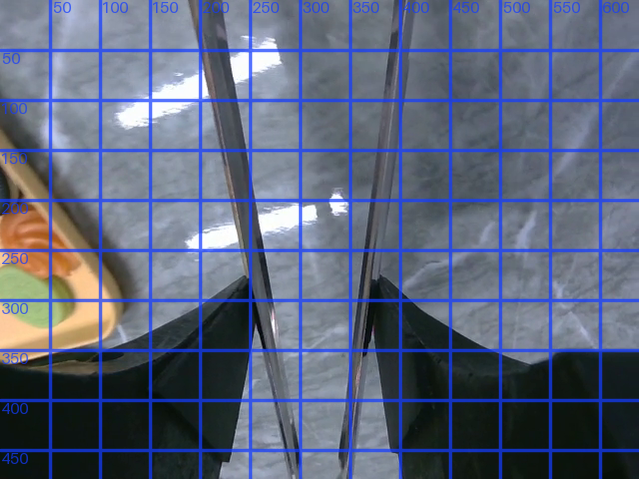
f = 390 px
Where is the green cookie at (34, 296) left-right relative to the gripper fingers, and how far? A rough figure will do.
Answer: 16 centimeters left
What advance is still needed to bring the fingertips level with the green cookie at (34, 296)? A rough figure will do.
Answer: around 3 centimeters
